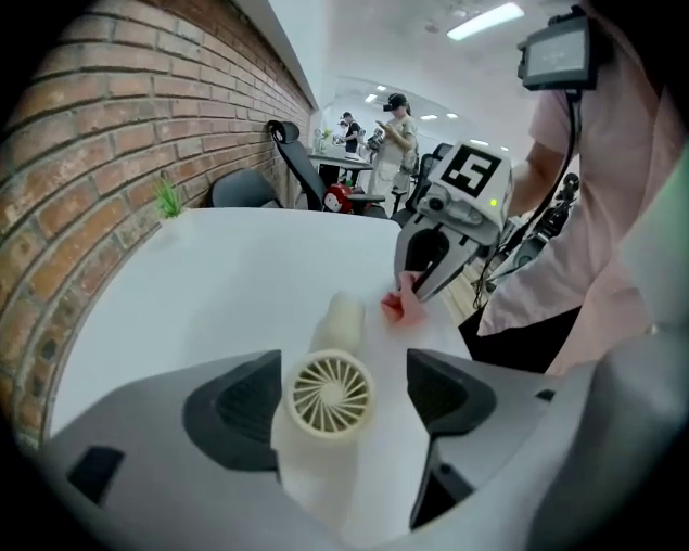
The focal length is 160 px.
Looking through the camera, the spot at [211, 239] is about 10 inches away.
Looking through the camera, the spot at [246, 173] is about 21 inches away.
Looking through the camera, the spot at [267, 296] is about 8 inches away.
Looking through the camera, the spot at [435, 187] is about 6 inches away.
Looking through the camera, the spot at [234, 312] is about 7 inches away.
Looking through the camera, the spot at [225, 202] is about 17 inches away.
